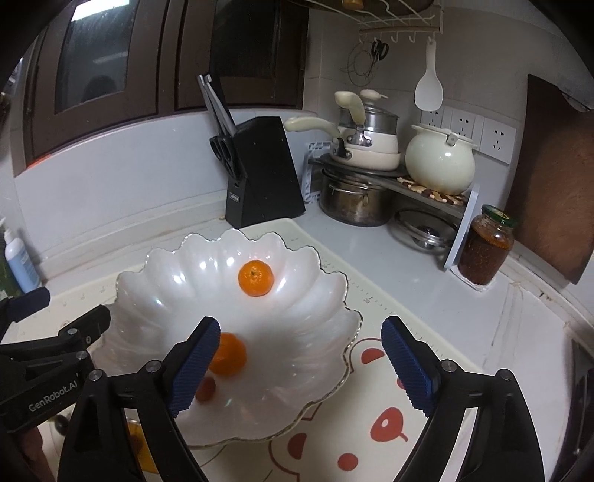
Give the depth of the black knife block at [264, 171] relative to the camera.
=> 16.4 inches.
Q: distance between the jar at [486, 248] and the white scalloped bowl at [166, 277]?
=> 20.9 inches.
What's the length of the vector from the cream kettle at [440, 162] to the black knife block at [264, 171]?
=> 13.4 inches.
Distance of the cream kettle at [440, 162] from the lens?
=> 13.8 inches.
Which is farther from the spot the photo was taken from, the point at [450, 268] or the jar at [486, 248]?
=> The point at [450, 268].
Which has the larger distance to the camera, the point at [447, 322] or the point at [259, 352]?
=> The point at [447, 322].
Which is the more distant of the point at [291, 447] and the white scalloped bowl at [166, 277]?
=> The white scalloped bowl at [166, 277].
